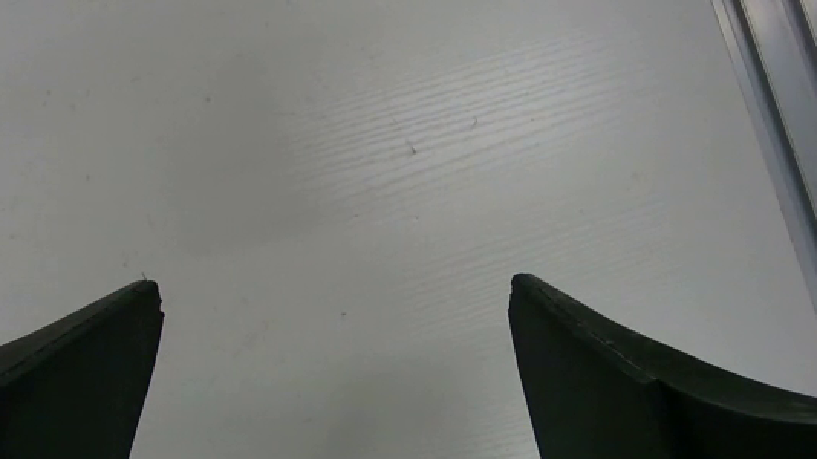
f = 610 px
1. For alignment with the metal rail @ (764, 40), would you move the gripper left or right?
Right.
